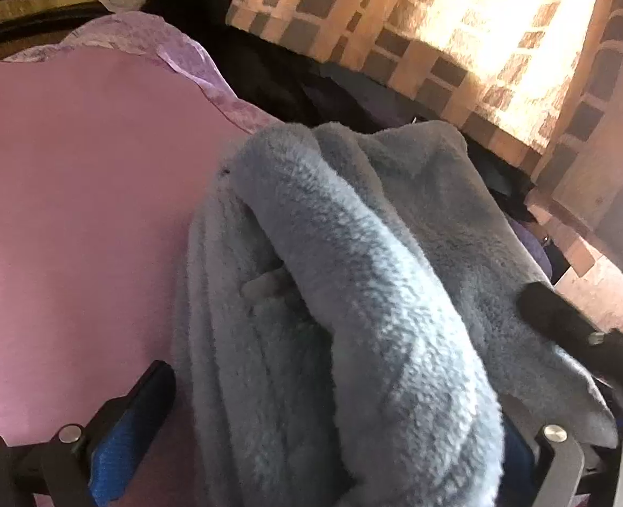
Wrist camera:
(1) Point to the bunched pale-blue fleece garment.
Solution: (357,328)
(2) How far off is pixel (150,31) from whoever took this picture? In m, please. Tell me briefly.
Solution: In this image, the depth of pixel (150,31) is roughly 0.339 meters.
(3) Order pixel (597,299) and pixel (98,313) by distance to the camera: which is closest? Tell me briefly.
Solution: The nearer to the camera, of pixel (597,299) and pixel (98,313), is pixel (98,313).
